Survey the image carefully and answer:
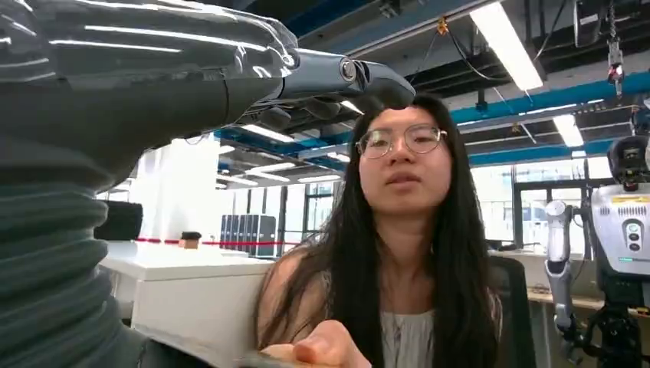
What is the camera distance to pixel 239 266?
19.04 inches

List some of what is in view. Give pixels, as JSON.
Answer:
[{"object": "person", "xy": [325, 349]}]
